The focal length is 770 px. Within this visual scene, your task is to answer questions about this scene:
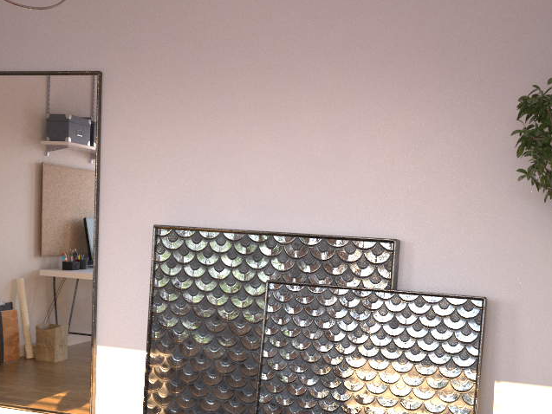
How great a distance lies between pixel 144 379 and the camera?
12.7 feet

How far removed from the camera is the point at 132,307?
4.07 meters

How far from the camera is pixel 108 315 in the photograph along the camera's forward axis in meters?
4.11

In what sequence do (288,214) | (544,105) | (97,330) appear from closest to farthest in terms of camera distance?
(544,105)
(288,214)
(97,330)

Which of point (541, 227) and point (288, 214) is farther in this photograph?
point (288, 214)

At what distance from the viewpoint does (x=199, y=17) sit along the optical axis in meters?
3.97

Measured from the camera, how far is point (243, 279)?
3.76 m

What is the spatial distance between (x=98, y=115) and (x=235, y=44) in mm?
823

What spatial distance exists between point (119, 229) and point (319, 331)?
1.26 m

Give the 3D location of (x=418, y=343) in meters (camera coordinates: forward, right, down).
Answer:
(3.36, 0.63, 0.61)

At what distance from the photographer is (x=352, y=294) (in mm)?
3496

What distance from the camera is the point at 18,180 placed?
14.1 feet

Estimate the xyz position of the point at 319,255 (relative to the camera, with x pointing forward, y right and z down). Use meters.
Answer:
(3.63, 0.21, 0.23)

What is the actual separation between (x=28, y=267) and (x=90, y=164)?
681 millimetres

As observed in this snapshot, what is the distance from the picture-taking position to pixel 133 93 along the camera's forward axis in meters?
4.09

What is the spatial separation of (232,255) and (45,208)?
115 centimetres

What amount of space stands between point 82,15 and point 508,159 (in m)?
2.31

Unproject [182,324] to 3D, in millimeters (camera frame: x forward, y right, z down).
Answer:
(3847, -471, 590)

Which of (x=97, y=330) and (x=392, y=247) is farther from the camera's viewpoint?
(x=97, y=330)

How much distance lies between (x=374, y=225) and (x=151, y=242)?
1.19 m

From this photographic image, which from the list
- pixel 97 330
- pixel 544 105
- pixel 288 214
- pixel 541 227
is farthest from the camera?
pixel 97 330

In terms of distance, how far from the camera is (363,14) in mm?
3683

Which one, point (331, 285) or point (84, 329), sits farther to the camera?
point (84, 329)
